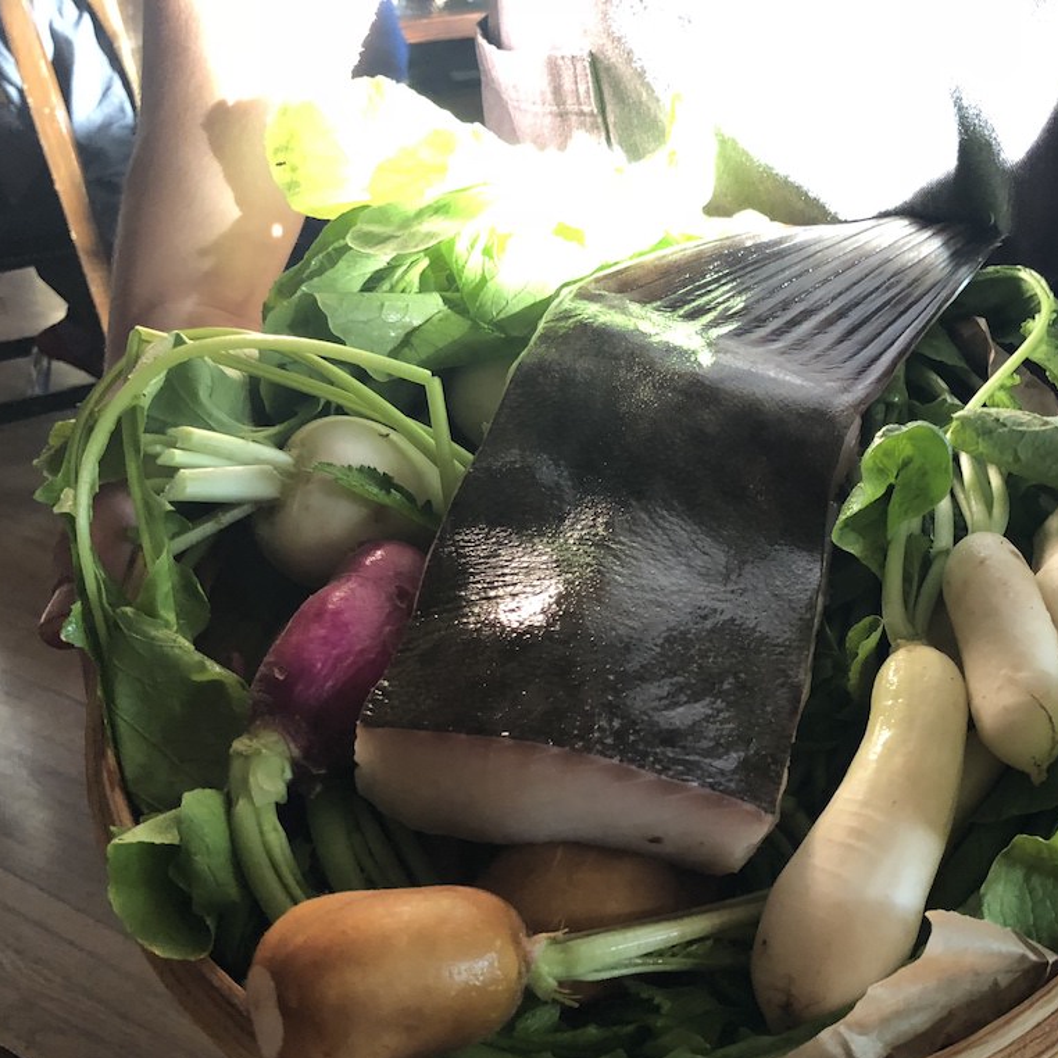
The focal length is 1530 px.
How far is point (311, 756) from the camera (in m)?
0.460
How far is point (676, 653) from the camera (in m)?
0.433
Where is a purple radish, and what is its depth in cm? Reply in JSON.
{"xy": [314, 719], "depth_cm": 45.8}
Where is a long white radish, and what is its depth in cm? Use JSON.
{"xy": [868, 849], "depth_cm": 42.2}
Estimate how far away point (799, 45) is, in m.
0.625
